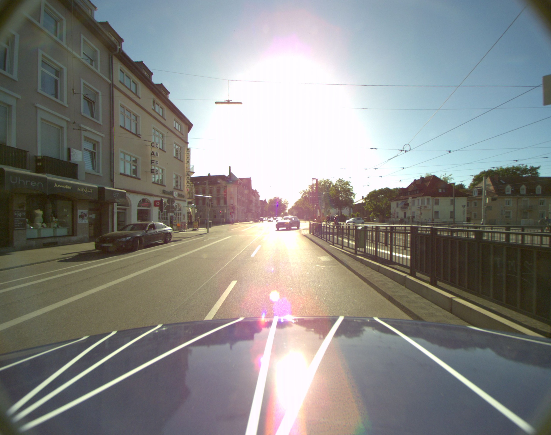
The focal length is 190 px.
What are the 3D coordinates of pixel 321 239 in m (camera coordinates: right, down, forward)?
(2.80, 1.27, 12.10)

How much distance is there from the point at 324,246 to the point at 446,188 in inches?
2352

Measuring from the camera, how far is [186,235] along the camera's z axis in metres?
18.5

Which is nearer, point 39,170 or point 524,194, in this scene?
point 39,170

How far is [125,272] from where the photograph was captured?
6406 mm

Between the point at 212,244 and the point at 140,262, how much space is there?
15.2 feet

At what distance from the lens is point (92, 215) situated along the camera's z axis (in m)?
14.5

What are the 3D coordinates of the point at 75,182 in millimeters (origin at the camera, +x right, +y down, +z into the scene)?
(-11950, -2181, 11498)

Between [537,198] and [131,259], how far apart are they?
278ft

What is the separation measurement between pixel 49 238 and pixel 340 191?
74.2 m

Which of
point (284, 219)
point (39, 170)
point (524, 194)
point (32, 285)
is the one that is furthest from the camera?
point (524, 194)

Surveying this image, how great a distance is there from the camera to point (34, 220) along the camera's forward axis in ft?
35.1

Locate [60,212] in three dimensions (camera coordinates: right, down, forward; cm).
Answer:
(-1359, -47, 1219)

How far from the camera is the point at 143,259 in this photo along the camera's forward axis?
326 inches

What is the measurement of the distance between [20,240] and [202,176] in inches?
2272

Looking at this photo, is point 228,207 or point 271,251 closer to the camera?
point 271,251

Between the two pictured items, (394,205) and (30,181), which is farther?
(394,205)

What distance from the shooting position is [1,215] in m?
9.00

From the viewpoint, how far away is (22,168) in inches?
362

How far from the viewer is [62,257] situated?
8.79 m

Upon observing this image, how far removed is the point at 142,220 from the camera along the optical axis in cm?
1980

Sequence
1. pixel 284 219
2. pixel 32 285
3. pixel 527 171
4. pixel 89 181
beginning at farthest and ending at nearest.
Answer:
pixel 527 171, pixel 284 219, pixel 89 181, pixel 32 285

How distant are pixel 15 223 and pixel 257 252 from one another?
11798 millimetres
